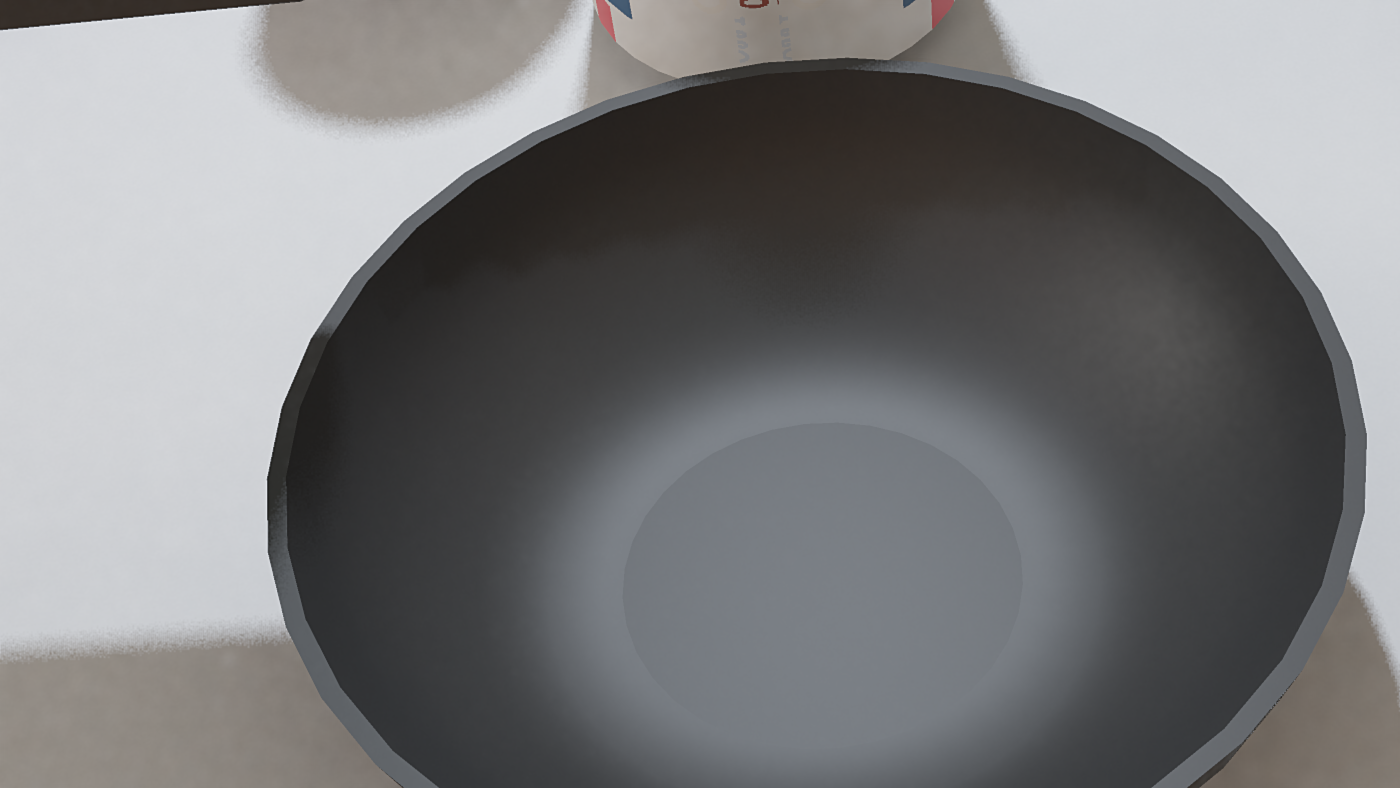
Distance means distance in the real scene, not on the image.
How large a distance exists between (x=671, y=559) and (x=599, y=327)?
0.046m

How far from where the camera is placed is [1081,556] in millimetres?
364

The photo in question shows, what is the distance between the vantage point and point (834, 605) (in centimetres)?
36.4

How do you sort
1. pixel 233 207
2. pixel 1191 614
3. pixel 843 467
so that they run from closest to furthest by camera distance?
pixel 1191 614 < pixel 843 467 < pixel 233 207

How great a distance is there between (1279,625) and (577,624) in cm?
11.3

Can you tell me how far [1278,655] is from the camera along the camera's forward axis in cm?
31.3

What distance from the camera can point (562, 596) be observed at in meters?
0.370

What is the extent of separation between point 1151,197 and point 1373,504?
0.063 meters

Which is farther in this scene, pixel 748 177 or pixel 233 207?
pixel 233 207

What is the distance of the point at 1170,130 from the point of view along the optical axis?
0.433 m

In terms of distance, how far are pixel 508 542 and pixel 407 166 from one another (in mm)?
107

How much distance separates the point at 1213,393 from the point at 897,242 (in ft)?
0.214

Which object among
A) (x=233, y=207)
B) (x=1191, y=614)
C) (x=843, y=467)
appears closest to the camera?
(x=1191, y=614)

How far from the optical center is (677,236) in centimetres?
39.9

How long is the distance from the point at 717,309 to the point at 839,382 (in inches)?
1.01

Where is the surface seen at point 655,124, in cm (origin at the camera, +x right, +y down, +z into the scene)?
(-0.8, -4.7, 39.2)

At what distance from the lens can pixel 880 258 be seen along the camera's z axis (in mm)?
398

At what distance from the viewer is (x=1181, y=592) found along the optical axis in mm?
348

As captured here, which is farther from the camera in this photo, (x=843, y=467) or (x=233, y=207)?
(x=233, y=207)

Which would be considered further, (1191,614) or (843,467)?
(843,467)

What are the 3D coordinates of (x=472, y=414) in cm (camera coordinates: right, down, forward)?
(-3.9, 0.3, 38.1)

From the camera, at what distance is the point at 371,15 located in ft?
1.583

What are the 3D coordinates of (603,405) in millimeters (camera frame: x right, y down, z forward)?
(-17, 2, 392)
